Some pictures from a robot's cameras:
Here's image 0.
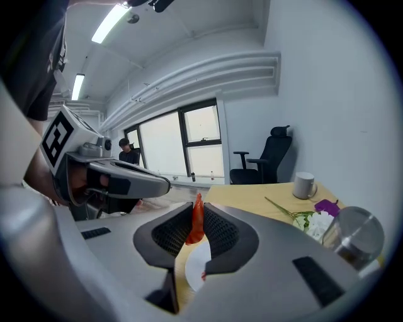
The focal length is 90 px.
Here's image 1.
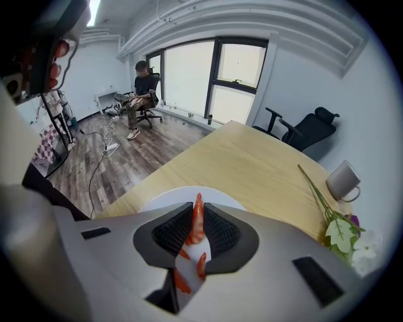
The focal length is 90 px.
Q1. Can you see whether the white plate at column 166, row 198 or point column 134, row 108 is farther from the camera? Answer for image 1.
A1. point column 134, row 108

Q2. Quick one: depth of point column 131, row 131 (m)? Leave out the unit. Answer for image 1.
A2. 1.43

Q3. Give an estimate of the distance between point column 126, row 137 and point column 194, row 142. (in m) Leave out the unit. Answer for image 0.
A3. 2.90

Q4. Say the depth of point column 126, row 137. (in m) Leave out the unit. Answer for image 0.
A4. 3.12

